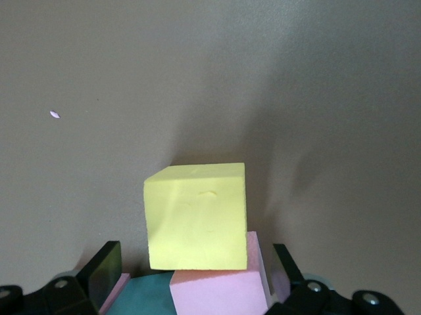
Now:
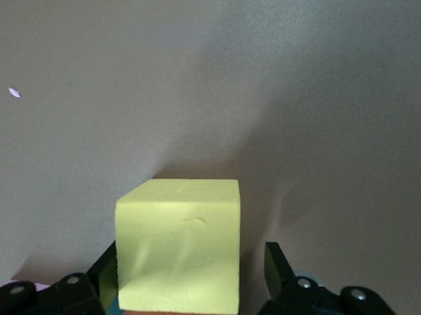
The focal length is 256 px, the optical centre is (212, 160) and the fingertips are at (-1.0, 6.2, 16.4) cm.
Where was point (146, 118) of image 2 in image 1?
[165, 118]
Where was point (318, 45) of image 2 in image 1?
[304, 32]
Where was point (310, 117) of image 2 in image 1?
[305, 95]
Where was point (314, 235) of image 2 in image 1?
[323, 199]
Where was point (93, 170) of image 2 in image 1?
[127, 170]
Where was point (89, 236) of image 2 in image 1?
[131, 226]
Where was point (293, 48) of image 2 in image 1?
[282, 38]
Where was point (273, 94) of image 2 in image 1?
[271, 81]
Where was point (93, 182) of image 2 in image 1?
[127, 179]
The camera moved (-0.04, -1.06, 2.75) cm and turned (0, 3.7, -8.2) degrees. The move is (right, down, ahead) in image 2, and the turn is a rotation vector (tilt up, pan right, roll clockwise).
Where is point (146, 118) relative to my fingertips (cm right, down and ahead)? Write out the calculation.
In image 1: (165, 118)
Lens distortion: small
Without the rotation = (165, 118) rotated by (0, -3.7, 8.2) degrees = (154, 110)
Disparity in x = 154 − 146 = 8 px, too small to triangulate
Estimated depth ≈ 17.8 cm
Right of the camera = (x − centre x) × depth ÷ focal length = (146 − 212) × 17.8 ÷ 256 = -4.6 cm
Down from the camera = (y − centre y) × depth ÷ focal length = (118 − 160) × 17.8 ÷ 256 = -2.9 cm
Offset = (right, down, depth) − fingertips = (-4.6, -2.9, 17.8) − (-1.0, 6.2, 16.4) = (-3.6, -9.1, 1.4) cm
Would closing now pinch that exact spot? no
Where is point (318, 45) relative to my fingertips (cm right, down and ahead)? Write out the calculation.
In image 1: (304, 32)
Lens distortion: small
Without the rotation = (304, 32) rotated by (0, -3.7, 8.2) degrees = (303, 48)
Disparity in x = 303 − 318 = -15 px
Pixels from centre = 303 − 212 = 91 px
Depth = (focal length × move right − pixels from centre × move ahead) ÷ disparity = (256 × (-0.04) − 91 × 2.75) ÷ (-15) = (-10.24 − 250.25) ÷ (-15) = -260.49 ÷ (-15) = 17.4 cm
Right of the camera ≈ 7.3 cm
Down from the camera ≈ -7.9 cm
Offset = (right, down, depth) − fingertips = (7.3, -7.9, 17.4) − (-1.0, 6.2, 16.4) = (8.3, -14.1, 1.0) cm
Would closing now pinch that exact spot? no
